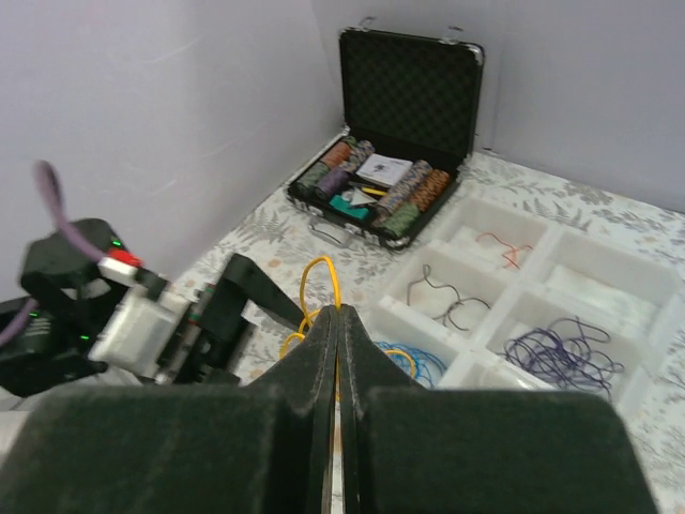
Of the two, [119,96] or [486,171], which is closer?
[119,96]

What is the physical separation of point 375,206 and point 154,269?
45.7cm

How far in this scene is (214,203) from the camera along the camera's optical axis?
88.7 centimetres

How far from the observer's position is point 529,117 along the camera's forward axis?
73.7 cm

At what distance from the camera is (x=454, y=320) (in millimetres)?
630

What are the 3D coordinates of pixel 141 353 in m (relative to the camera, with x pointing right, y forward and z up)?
(-0.122, 0.253, -0.056)

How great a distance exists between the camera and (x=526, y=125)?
0.751 metres

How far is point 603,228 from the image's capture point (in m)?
0.672

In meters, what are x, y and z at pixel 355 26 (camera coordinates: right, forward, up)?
(0.025, 0.799, 0.450)

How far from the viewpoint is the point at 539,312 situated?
21.72 inches

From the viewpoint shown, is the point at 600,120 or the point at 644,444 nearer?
the point at 644,444

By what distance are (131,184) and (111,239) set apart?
1.624ft

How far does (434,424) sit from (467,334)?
0.611 m

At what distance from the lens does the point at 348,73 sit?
0.854 metres

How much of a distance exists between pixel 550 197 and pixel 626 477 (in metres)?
0.798

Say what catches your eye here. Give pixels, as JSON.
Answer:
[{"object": "yellow cable", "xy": [335, 281]}]

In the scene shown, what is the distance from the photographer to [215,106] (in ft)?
2.615

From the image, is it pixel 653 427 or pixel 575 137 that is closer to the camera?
pixel 653 427
